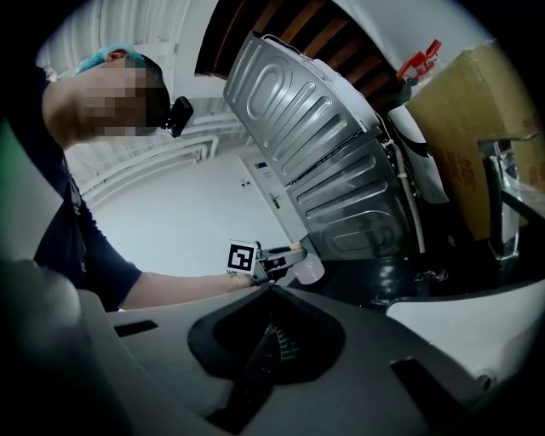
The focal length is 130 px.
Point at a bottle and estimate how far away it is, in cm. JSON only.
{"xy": [308, 271], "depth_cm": 31.5}
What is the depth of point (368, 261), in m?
0.269
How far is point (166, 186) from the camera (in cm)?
158.4
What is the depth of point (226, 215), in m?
1.963
